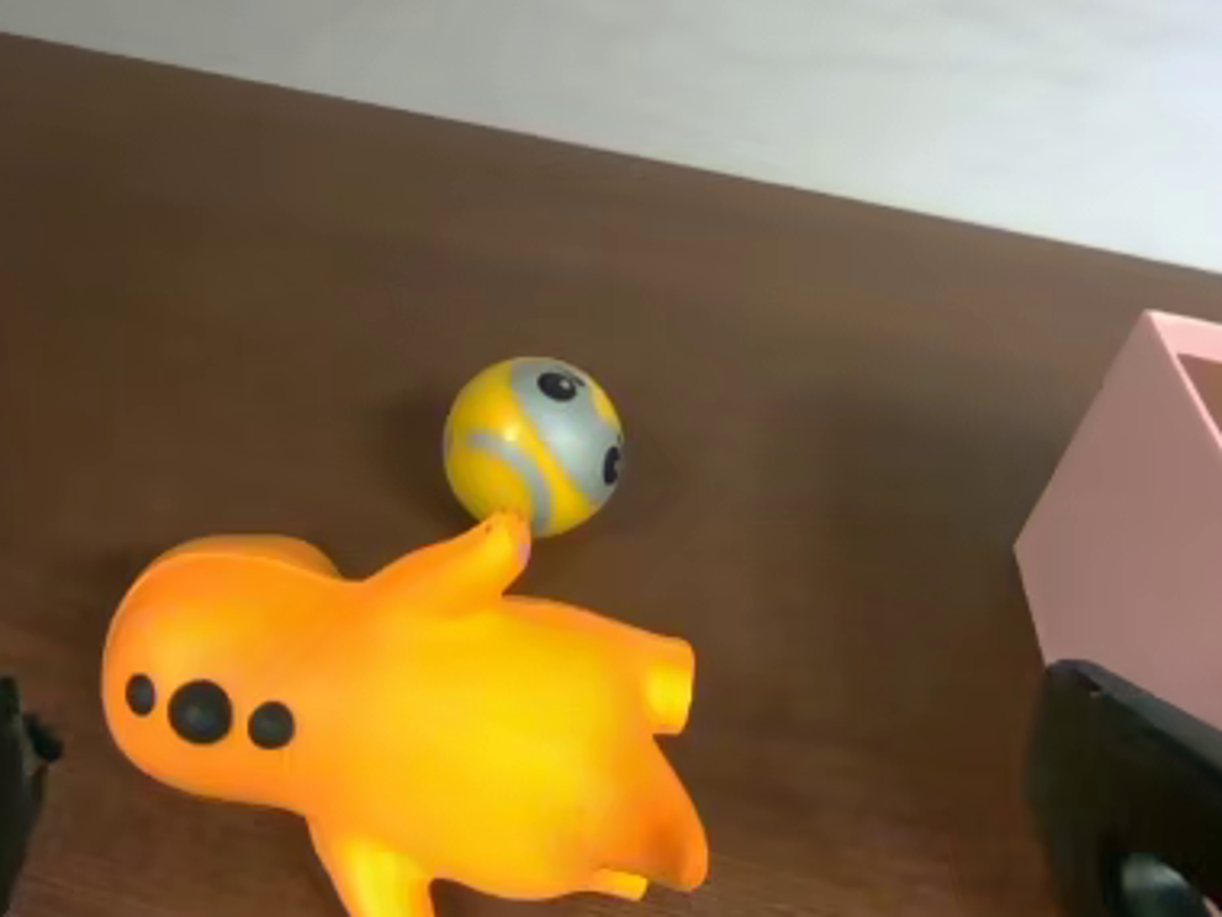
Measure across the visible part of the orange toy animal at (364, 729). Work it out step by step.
Actual size ~ 12.4 cm
Edges: (120, 748), (685, 705)
Size in the image = sqrt((685 - 120)**2 + (748 - 705)**2) = 567 px
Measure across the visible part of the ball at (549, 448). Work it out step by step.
Actual size ~ 5.3 cm
Edges: (452, 418), (617, 470)
Size in the image = sqrt((617 - 452)**2 + (470 - 418)**2) = 173 px
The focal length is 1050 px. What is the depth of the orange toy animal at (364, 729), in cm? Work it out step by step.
Distance = focal length * actual size / size in the image = 1050 * 12.4 / 567 = 23.0 cm
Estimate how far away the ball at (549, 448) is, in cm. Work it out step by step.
Distance = focal length * actual size / size in the image = 1050 * 5.3 / 173 = 32.2 cm
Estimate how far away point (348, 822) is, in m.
0.218
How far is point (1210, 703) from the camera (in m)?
0.241
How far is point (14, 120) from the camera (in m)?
0.546
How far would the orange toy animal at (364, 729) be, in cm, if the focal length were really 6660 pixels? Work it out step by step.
Distance = focal length * actual size / size in the image = 6660 * 12.4 / 567 = 145.7 cm
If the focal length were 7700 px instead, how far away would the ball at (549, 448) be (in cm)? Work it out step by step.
Distance = focal length * actual size / size in the image = 7700 * 5.3 / 173 = 235.9 cm
